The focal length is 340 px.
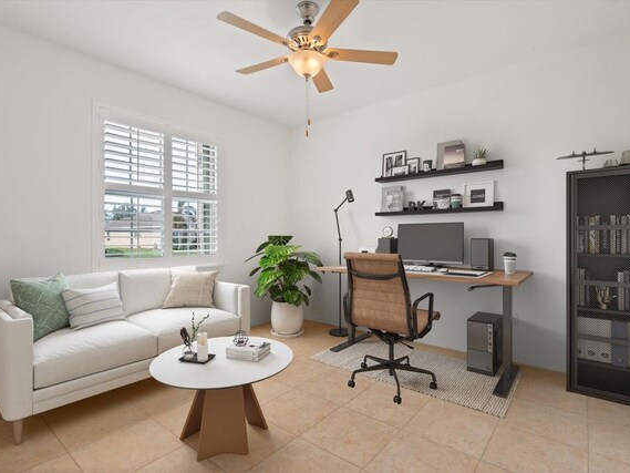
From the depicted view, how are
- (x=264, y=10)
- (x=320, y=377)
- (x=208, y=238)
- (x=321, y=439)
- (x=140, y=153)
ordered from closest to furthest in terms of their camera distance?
(x=321, y=439) < (x=264, y=10) < (x=320, y=377) < (x=140, y=153) < (x=208, y=238)

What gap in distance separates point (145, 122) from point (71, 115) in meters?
0.67

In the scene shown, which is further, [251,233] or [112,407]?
[251,233]

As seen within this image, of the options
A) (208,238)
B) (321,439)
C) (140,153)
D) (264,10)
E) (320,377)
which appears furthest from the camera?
(208,238)

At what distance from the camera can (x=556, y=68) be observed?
3.03m

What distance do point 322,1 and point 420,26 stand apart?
0.81 m

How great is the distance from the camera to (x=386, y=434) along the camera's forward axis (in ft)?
6.90

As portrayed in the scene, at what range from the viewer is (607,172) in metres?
2.47

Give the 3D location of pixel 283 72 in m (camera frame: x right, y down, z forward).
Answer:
(-0.30, -1.63, 3.43)

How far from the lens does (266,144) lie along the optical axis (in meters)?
4.87

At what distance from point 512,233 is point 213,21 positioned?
3182 millimetres

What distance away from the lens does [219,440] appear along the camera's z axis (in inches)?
74.8

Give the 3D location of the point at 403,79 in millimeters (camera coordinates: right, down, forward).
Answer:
(931, -1646, 3590)

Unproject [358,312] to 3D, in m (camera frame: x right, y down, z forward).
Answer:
(0.35, 0.62, 2.78)

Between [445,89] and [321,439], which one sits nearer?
[321,439]

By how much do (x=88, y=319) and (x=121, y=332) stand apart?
1.03ft

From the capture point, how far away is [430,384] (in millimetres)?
2729

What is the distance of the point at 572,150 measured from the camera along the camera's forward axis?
2.95 m

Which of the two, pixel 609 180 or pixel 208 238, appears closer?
pixel 609 180

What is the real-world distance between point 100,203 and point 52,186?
378 millimetres

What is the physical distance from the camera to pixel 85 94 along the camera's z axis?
10.4ft

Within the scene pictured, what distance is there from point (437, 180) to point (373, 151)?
0.92 metres

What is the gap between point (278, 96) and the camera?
13.2ft
